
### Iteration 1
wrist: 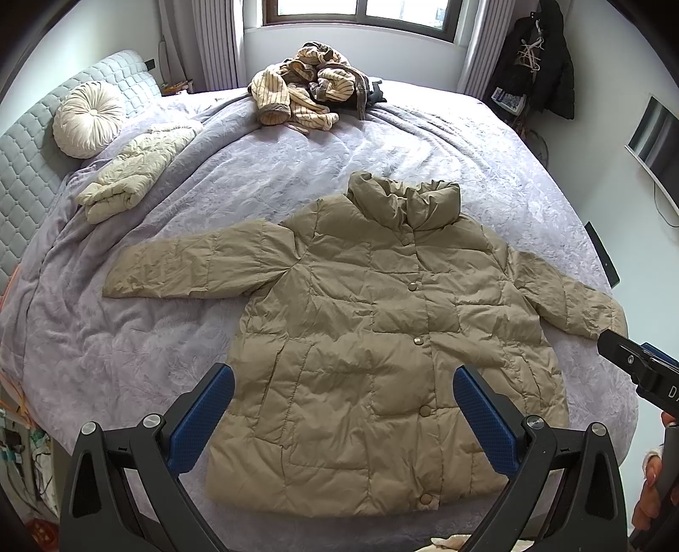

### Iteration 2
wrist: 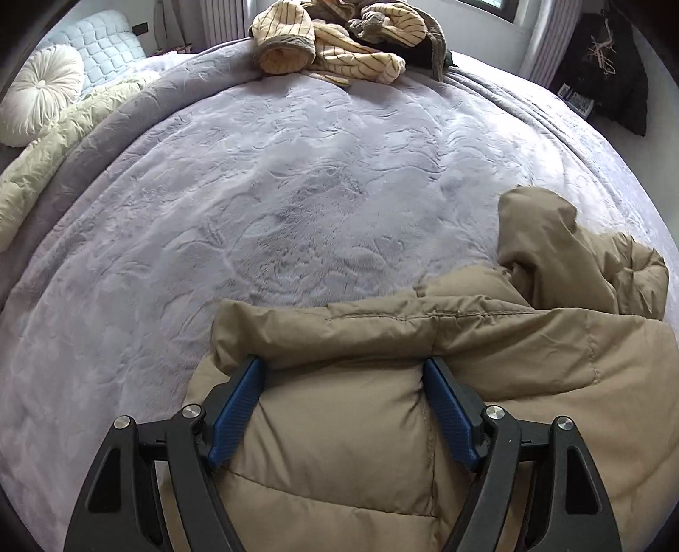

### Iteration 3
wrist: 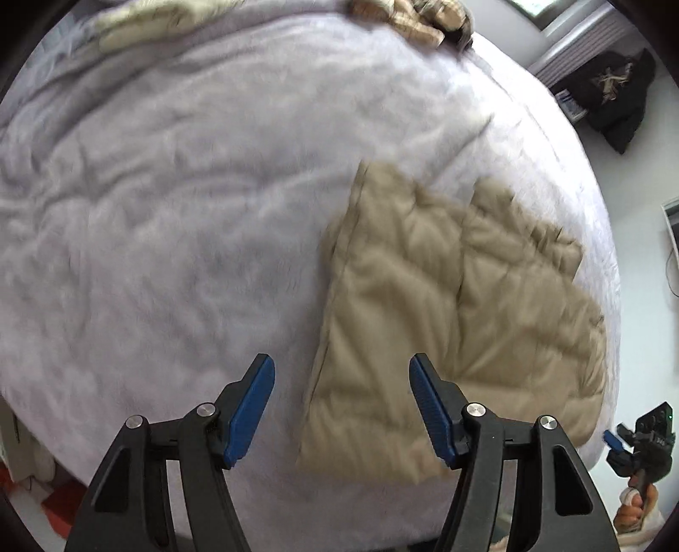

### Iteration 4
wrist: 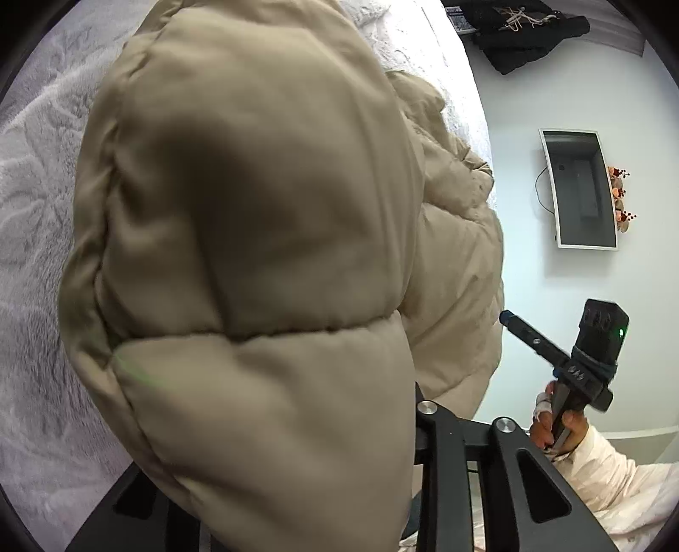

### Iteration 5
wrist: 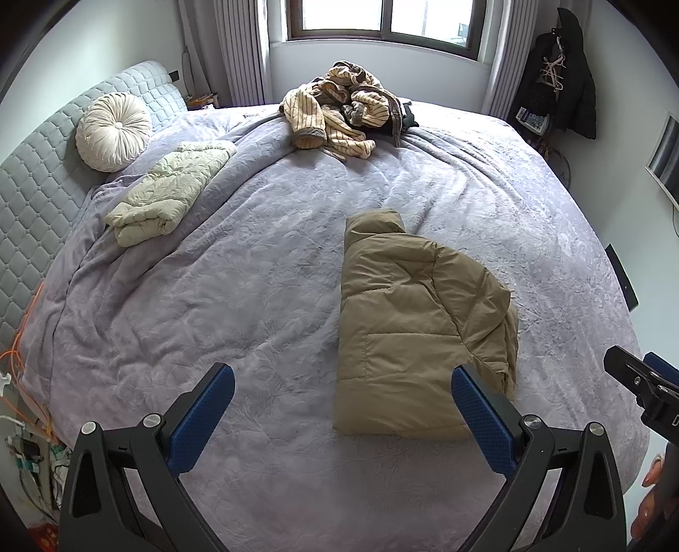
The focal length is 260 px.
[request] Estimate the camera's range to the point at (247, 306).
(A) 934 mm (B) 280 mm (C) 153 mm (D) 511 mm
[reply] D
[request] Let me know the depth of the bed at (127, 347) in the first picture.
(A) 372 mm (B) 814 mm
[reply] A
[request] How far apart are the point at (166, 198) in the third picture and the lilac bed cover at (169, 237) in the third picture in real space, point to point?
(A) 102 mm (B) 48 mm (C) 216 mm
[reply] B
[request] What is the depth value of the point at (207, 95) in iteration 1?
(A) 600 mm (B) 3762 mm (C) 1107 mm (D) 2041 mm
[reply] C
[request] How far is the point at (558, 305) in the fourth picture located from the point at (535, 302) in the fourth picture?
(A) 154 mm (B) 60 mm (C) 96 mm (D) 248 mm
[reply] A
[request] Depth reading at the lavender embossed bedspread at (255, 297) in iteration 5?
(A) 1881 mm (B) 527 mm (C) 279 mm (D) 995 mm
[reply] B
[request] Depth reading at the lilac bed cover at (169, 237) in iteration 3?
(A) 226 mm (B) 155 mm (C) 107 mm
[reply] A
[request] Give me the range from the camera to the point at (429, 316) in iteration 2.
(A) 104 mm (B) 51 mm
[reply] A
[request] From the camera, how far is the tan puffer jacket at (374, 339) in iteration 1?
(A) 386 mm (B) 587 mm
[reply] A
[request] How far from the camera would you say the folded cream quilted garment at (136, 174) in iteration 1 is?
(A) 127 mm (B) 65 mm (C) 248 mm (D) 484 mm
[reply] D
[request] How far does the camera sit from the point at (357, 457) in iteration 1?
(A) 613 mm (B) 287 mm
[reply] B
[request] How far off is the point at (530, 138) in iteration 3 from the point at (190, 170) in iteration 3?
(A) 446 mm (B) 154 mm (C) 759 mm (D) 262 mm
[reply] C
